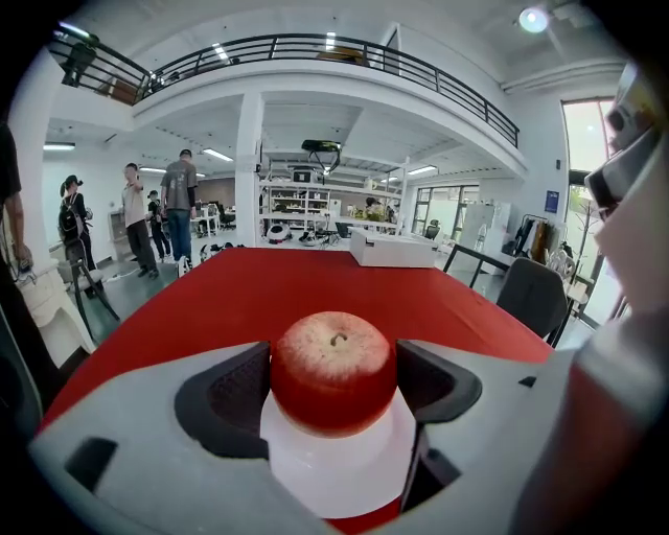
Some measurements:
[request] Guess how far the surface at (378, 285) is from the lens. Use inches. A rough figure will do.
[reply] 13in
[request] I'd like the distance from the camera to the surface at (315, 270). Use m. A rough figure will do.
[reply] 0.37m
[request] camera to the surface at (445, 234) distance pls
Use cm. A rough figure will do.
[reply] 509cm
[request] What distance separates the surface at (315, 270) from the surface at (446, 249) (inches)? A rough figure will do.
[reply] 228in
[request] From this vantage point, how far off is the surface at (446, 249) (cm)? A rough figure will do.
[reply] 466cm
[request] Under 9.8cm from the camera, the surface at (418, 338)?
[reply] Nope
